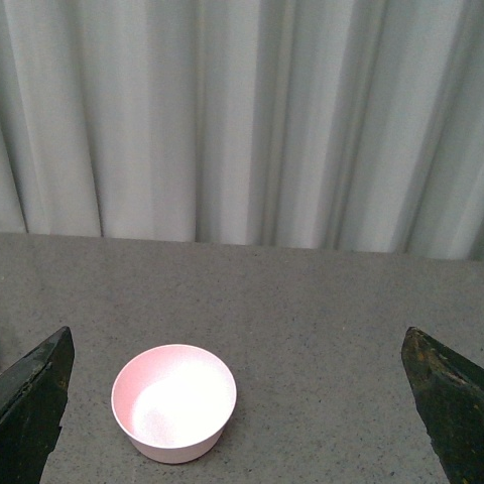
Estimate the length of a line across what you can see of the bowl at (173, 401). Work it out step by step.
True size ~ 12.0 cm
Opposite edges: (133, 358), (216, 441)
Size in the image = sqrt((216 - 133)**2 + (441 - 358)**2) = 117 px
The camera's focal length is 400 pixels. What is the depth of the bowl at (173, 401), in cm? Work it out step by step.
Distance = focal length * true size / size in the image = 400 * 12.0 / 117 = 41.0 cm
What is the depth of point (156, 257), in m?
0.666
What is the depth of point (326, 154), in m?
0.634
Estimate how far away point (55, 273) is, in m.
0.626
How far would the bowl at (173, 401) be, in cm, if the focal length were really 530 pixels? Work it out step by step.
Distance = focal length * true size / size in the image = 530 * 12.0 / 117 = 54.4 cm
